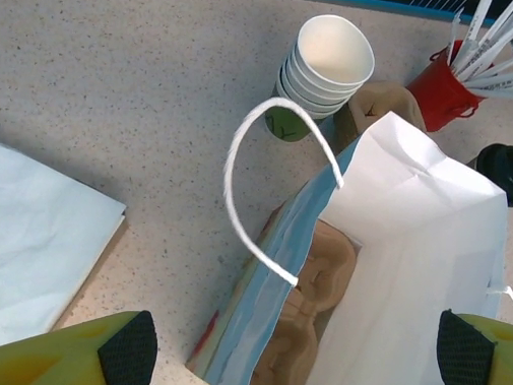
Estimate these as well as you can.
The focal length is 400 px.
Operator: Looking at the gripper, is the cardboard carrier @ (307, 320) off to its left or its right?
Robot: It's right for the cardboard carrier @ (307, 320).
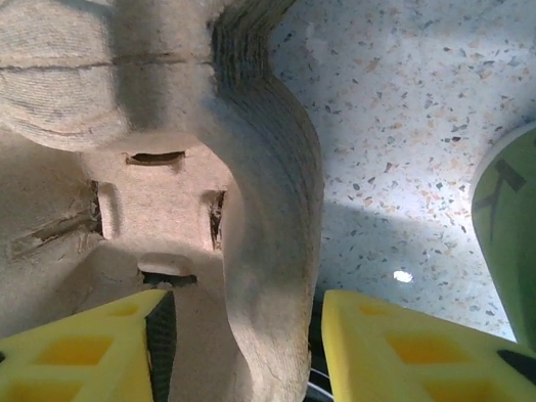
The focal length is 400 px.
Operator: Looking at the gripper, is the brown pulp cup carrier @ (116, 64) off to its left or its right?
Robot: It's left for the brown pulp cup carrier @ (116, 64).
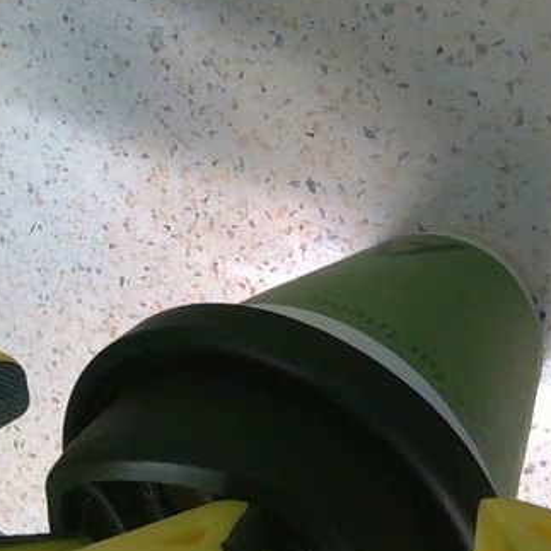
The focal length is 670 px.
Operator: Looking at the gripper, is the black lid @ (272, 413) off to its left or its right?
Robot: It's left for the black lid @ (272, 413).
